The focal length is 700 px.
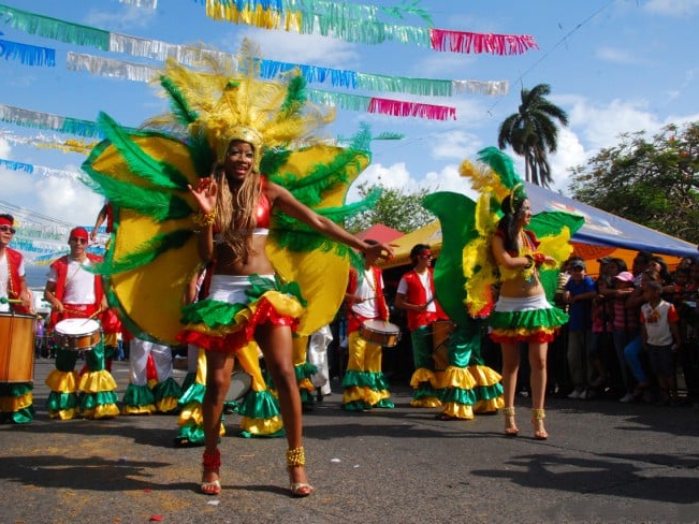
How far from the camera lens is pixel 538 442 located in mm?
5346

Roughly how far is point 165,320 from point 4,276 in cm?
308

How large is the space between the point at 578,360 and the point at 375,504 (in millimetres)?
6345

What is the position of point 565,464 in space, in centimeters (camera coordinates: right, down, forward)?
(139, 131, 452)

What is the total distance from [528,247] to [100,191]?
3400 mm

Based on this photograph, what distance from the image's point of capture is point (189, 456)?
188 inches

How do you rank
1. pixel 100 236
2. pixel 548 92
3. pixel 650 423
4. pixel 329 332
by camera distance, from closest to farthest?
pixel 650 423 → pixel 329 332 → pixel 100 236 → pixel 548 92

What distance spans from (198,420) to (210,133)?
7.39 ft

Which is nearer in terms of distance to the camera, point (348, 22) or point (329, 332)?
point (348, 22)

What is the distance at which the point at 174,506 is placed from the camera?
3485 millimetres

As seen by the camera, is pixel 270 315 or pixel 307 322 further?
pixel 307 322

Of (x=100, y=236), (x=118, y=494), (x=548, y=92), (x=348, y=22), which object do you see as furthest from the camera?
(x=548, y=92)

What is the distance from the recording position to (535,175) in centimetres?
3718

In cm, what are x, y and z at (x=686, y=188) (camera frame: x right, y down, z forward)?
(1188, -259, 2457)

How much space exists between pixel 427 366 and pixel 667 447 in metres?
3.28

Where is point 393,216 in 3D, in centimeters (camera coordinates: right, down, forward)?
(254, -263, 4049)

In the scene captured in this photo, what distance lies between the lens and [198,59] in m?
4.37

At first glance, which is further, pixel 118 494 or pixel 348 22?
pixel 348 22

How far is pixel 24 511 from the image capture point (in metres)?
3.38

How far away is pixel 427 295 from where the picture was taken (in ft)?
26.8

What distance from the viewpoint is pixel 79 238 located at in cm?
703

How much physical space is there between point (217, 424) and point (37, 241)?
64.2 ft

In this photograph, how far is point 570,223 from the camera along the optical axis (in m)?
6.58
